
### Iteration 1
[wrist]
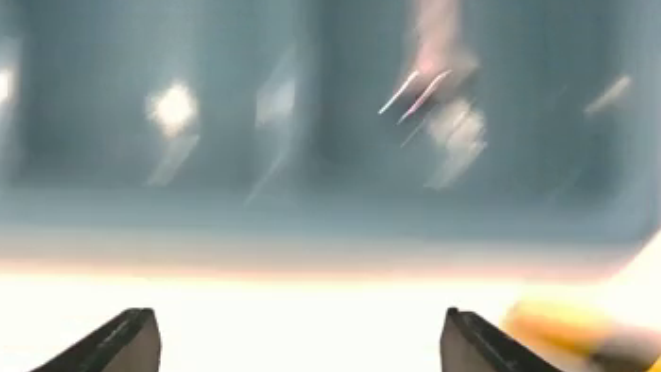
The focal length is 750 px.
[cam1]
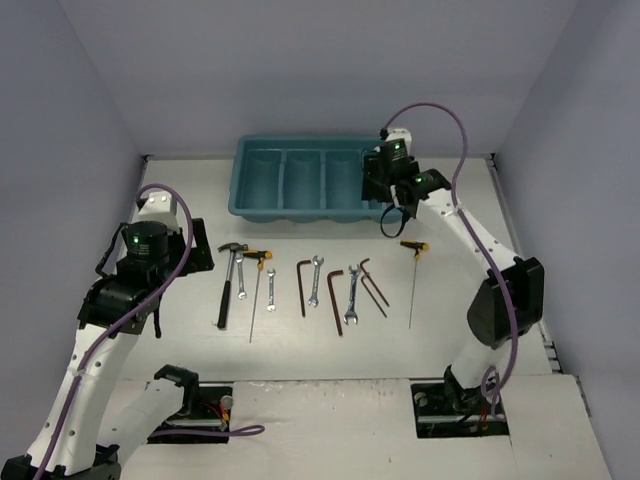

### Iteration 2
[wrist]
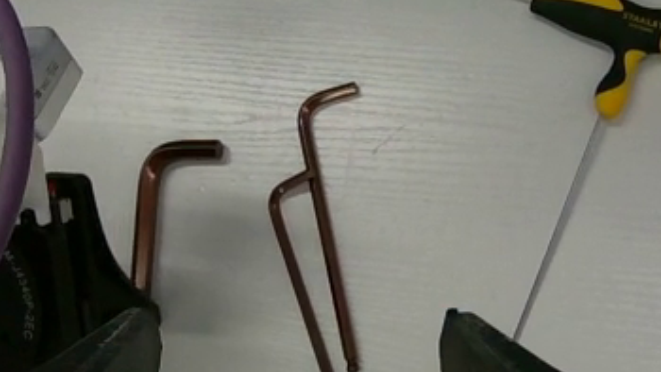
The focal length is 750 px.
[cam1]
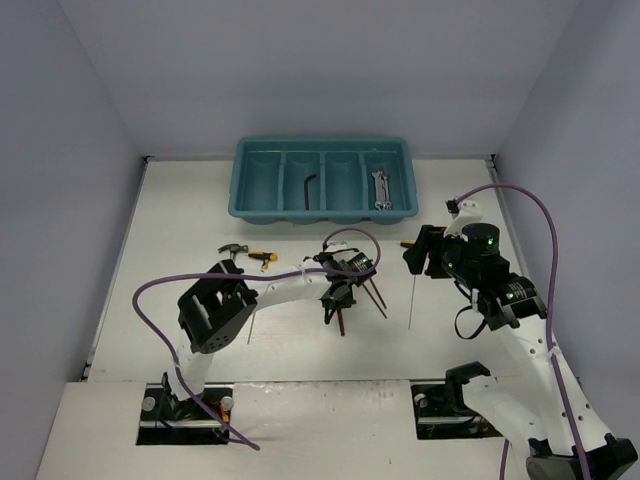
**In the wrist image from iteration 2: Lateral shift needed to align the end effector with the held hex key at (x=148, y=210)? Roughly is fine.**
Approximately 8 centimeters left.

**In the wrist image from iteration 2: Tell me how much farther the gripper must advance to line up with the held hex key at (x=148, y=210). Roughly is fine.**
19 centimeters in the pointing direction.

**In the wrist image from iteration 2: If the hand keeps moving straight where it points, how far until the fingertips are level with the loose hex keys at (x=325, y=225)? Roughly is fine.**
Looks like 16 centimeters.

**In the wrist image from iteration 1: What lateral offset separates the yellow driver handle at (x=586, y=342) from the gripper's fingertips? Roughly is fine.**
I'd say 13 centimeters right.

